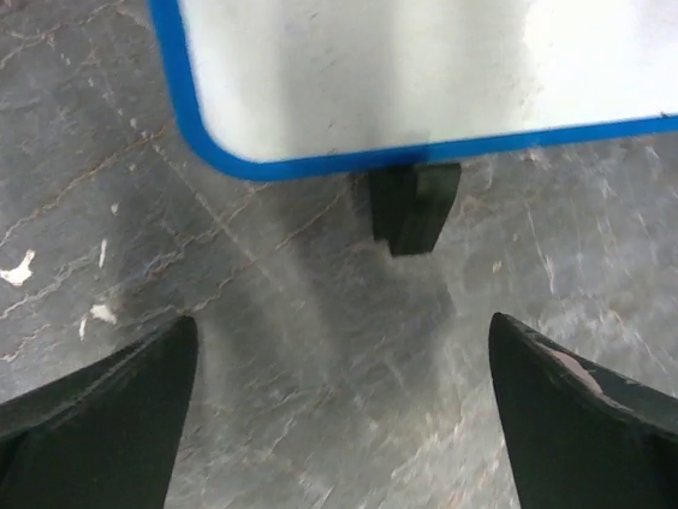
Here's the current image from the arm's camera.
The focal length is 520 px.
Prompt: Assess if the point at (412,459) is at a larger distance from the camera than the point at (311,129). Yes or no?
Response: Yes

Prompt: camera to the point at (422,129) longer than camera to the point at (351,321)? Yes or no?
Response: No

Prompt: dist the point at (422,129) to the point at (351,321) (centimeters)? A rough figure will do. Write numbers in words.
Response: Six centimetres

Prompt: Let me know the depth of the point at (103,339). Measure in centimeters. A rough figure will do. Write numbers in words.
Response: Fifteen centimetres

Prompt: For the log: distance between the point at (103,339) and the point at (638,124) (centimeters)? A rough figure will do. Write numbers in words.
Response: Seventeen centimetres

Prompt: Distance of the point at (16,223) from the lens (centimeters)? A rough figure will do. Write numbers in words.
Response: Fourteen centimetres

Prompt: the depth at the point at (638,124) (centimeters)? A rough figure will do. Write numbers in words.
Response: Fifteen centimetres

